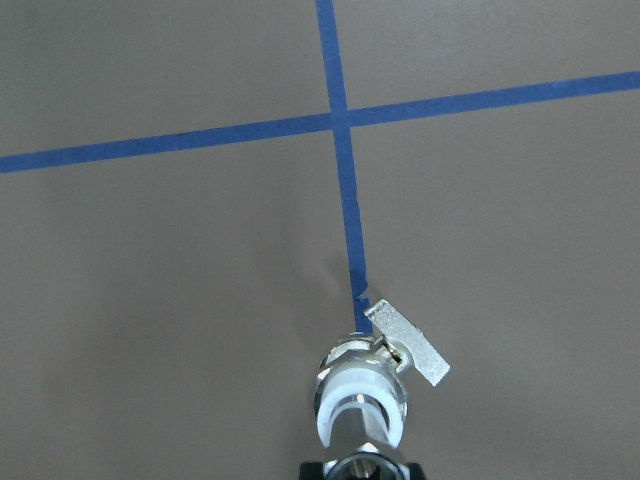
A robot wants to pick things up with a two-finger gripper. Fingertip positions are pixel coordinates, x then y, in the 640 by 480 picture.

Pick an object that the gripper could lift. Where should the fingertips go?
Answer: [[373, 362], [427, 305]]

